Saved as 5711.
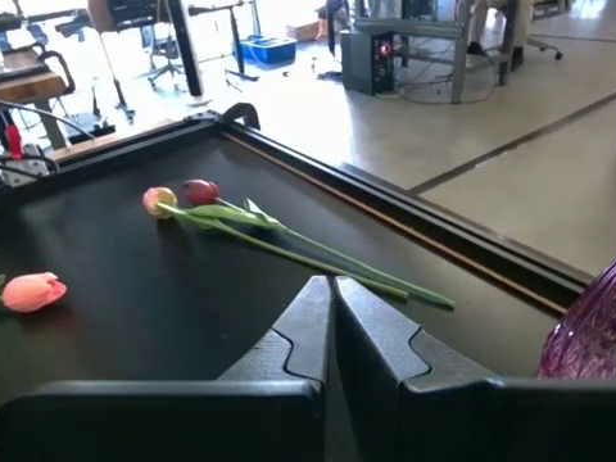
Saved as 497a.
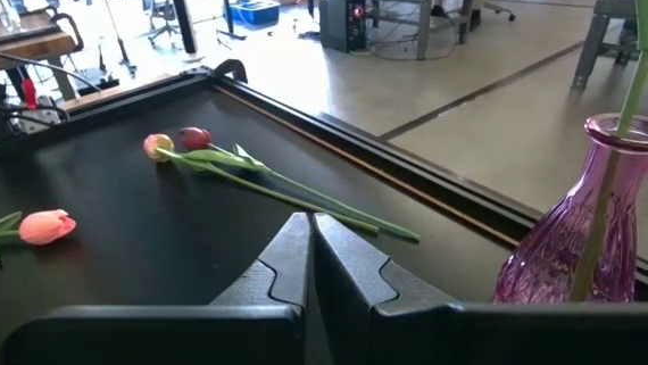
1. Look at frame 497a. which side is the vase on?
right
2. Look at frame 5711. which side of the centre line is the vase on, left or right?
right
